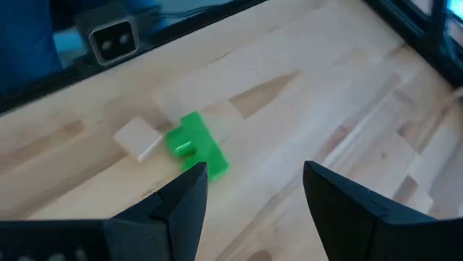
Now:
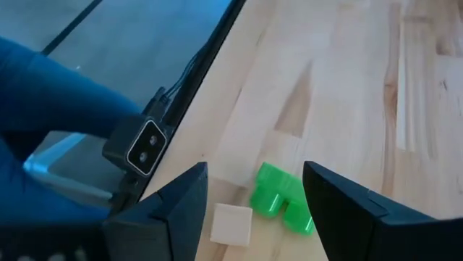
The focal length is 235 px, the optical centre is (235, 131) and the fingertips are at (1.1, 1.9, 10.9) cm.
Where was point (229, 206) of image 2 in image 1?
[145, 124]
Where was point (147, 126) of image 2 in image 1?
[124, 23]
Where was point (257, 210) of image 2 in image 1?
[167, 145]
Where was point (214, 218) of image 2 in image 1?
[126, 125]
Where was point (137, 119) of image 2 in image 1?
[119, 10]
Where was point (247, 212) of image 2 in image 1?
[156, 136]
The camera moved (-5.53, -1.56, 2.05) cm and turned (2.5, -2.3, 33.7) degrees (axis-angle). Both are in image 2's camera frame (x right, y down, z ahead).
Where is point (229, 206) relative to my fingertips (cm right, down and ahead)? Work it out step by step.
Match in image 1: (145, 124)
Lens distortion: small
Without the rotation = (145, 124) rotated by (-2.5, 2.3, -33.7) degrees = (169, 182)
Disparity in x = 169 − 229 = -60 px
Pixels from centre = 169 − 235 = -66 px
Depth = (focal length × move right − pixels from centre × move ahead) ÷ disparity = (235 × (-5.53) − (-66) × 2.05) ÷ (-60) = (-1299.55 − (-135.3)) ÷ (-60) = -1164.25 ÷ (-60) = 19.4 cm
Right of the camera = (x − centre x) × depth ÷ focal length = (229 − 235) × 19.4 ÷ 235 = -0.5 cm
Down from the camera = (y − centre y) × depth ÷ focal length = (206 − 131) × 19.4 ÷ 235 = 6.2 cm
From the fingertips = (right, down, depth) − fingertips = (-0.5, 6.2, 19.4) − (1.1, 1.9, 10.9) = (-1.6, 4.3, 8.5) cm
Between the fingers? no
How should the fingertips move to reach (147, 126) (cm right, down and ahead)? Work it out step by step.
Match in image 1: (124, 23)
Lens distortion: small
Without the rotation = (124, 23) rotated by (-2.5, 2.3, -33.7) degrees = (99, 111)
Disparity in x = 99 − 147 = -48 px
Pixels from centre = 99 − 235 = -136 px
Depth = (focal length × move right − pixels from centre × move ahead) ÷ disparity = (235 × (-5.53) − (-136) × 2.05) ÷ (-48) = (-1299.55 − (-278.8)) ÷ (-48) = -1020.75 ÷ (-48) = 21.3 cm
Right of the camera = (x − centre x) × depth ÷ focal length = (147 − 235) × 21.3 ÷ 235 = -8.0 cm
Down from the camera = (y − centre y) × depth ÷ focal length = (126 − 131) × 21.3 ÷ 235 = -0.5 cm
From the fingertips = (right, down, depth) − fingertips = (-8.0, -0.5, 21.3) − (1.1, 1.9, 10.9) = (-9.1, -2.4, 10.4) cm
Between the fingers? no
